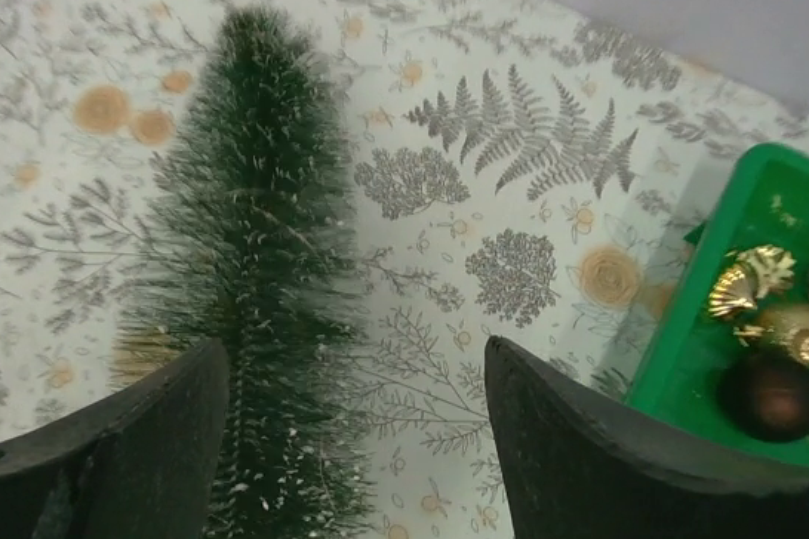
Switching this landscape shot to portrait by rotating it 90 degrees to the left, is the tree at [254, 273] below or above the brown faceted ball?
Below

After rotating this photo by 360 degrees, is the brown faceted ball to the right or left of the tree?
Right

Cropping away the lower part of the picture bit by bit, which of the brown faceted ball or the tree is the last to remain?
The tree

